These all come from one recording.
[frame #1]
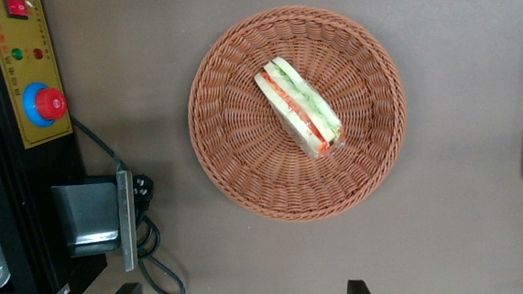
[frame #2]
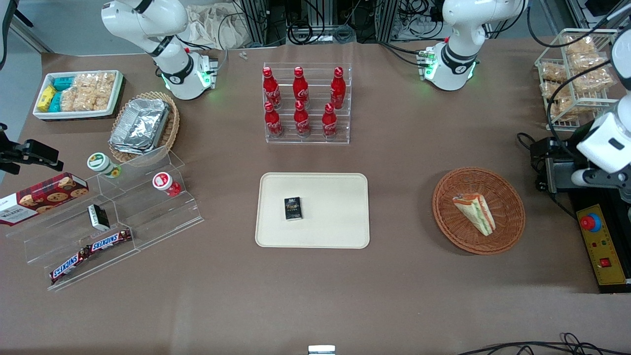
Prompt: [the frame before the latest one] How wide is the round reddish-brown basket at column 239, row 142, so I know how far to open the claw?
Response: I'd put it at 292mm.

